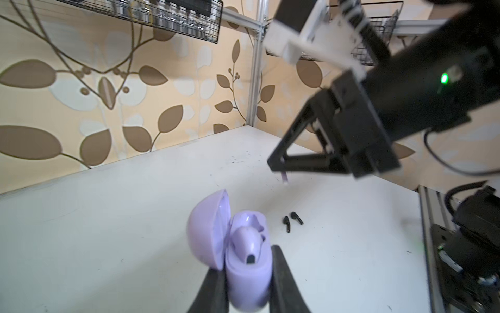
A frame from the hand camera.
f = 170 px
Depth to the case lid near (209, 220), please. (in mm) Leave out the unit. 76
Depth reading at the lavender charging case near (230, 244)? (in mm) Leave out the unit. 77
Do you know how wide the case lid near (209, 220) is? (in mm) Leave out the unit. 19
